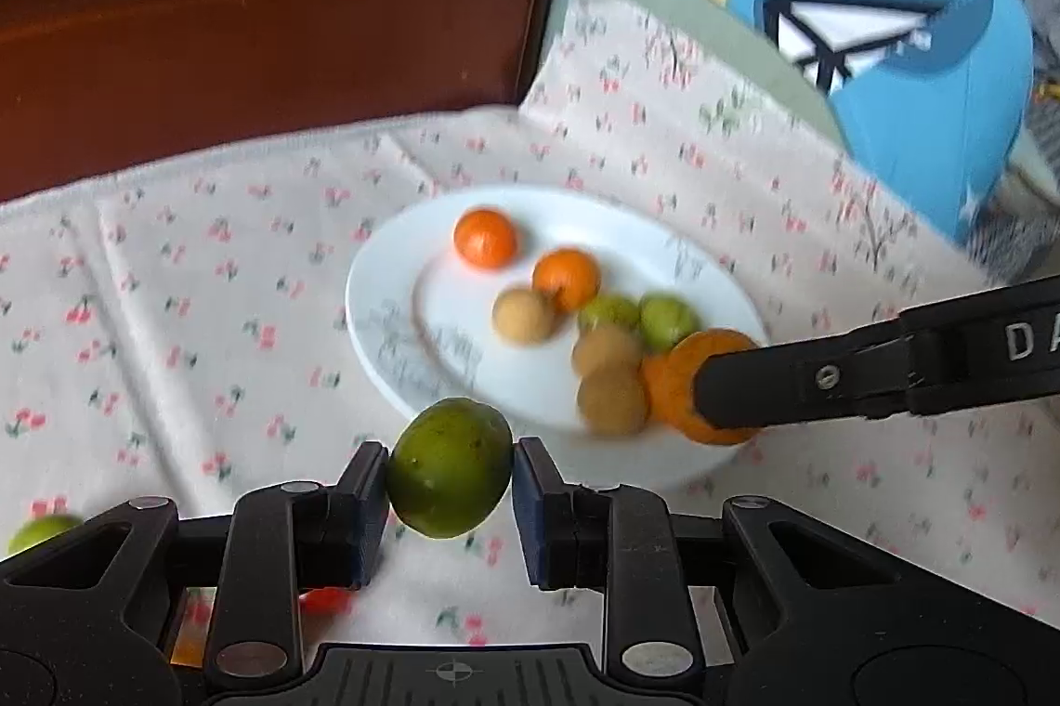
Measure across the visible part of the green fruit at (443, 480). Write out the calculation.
Real size ≈ 3.1 cm
Edge pixels: (418, 532), (482, 404)
Apparent size = √((482 − 418)² + (532 − 404)²) = 143 px
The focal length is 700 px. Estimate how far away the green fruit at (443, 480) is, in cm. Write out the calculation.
Distance from the camera = focal length × real size / apparent size = 700 × 3.1 / 143 = 15.2 cm
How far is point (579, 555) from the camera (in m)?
0.100
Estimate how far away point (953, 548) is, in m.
0.241
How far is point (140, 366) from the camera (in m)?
0.270
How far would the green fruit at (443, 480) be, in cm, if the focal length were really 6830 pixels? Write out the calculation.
Distance from the camera = focal length × real size / apparent size = 6830 × 3.1 / 143 = 148.1 cm
